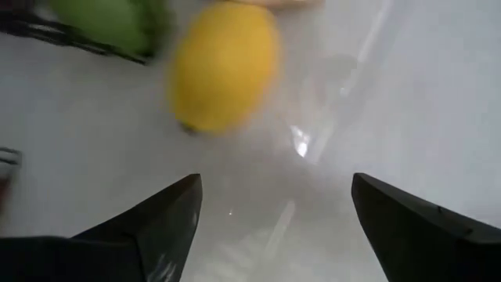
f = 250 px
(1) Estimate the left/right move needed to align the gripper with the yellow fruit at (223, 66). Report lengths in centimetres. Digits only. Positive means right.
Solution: -2.4
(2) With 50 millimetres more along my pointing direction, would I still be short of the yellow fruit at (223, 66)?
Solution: no
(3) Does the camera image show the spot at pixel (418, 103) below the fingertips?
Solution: no
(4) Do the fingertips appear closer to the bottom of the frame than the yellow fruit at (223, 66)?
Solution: yes
